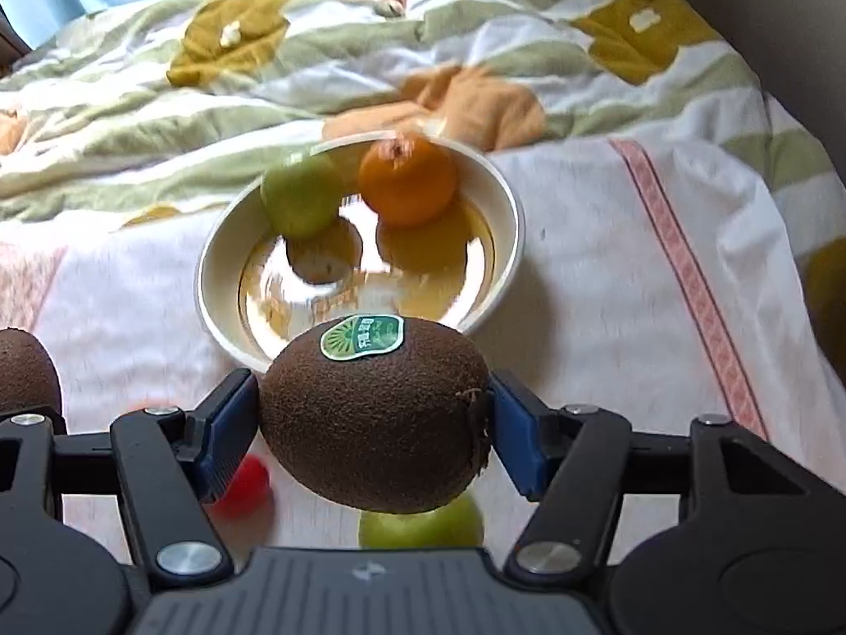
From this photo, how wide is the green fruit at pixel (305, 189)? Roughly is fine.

0.05 meters

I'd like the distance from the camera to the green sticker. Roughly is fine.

0.13 meters

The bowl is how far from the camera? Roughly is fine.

0.40 meters

